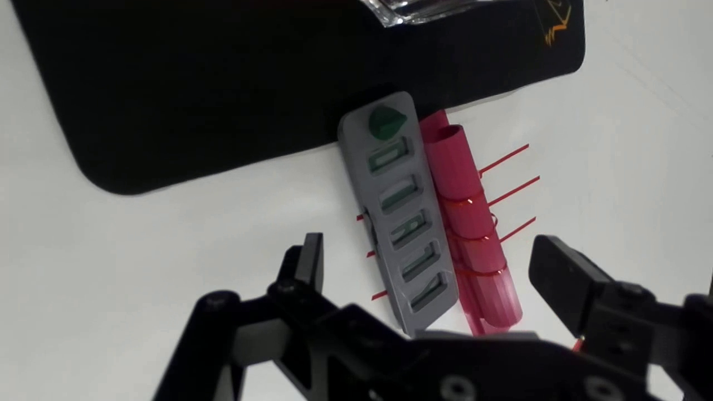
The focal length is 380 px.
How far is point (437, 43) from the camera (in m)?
0.236
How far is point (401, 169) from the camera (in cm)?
22.0
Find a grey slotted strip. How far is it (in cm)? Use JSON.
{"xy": [409, 211], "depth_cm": 22.8}
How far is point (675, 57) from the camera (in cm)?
42.9
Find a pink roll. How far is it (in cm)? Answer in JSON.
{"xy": [470, 223], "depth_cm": 24.1}
